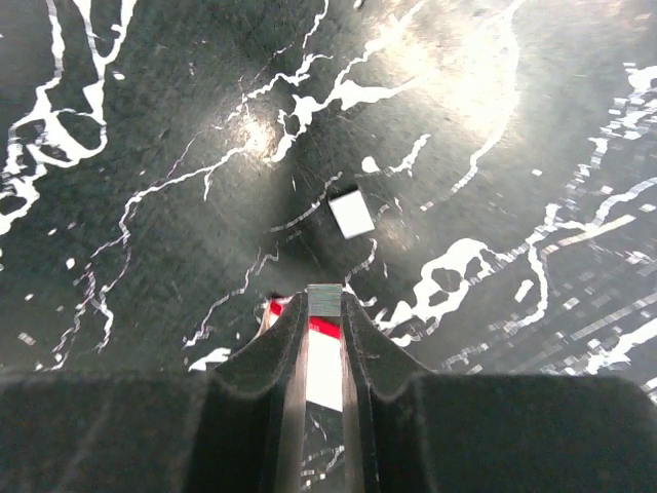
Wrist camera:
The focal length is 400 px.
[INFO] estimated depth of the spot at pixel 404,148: 0.148 meters
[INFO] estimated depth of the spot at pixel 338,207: 0.156 meters
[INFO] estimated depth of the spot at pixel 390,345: 0.096 meters
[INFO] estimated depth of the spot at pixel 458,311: 0.184 meters
